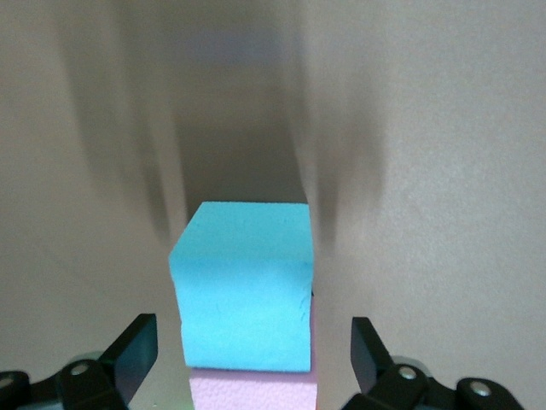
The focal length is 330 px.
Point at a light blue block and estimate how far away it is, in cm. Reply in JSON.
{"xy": [245, 286], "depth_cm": 13.4}
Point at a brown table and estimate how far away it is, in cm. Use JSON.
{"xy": [444, 171], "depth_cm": 15.9}
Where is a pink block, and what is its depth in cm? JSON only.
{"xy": [252, 394], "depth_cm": 15.2}
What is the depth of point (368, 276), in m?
0.189
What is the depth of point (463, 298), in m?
0.184
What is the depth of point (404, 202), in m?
0.168
